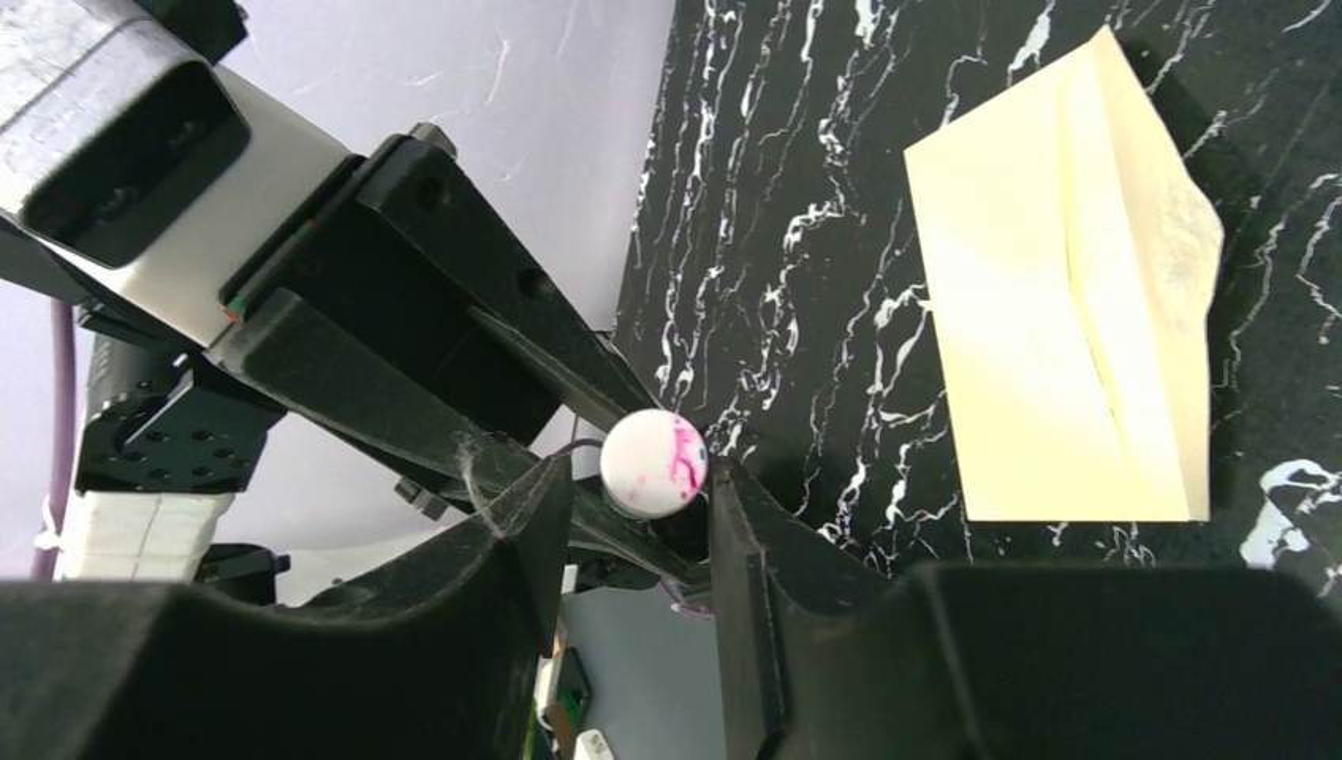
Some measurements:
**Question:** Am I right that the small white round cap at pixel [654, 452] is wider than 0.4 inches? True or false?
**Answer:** true

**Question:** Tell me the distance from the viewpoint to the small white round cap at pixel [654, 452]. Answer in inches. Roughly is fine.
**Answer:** Close to 5 inches.

